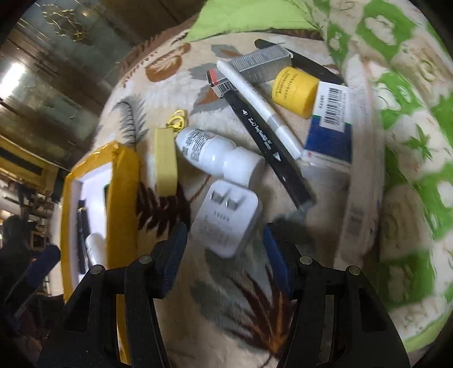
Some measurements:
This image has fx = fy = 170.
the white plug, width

4.2 cm

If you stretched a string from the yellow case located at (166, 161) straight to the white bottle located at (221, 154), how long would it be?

4.6 cm

